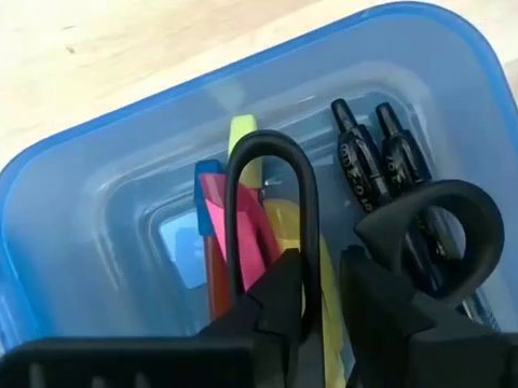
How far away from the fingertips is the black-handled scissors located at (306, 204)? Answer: About 22 millimetres.
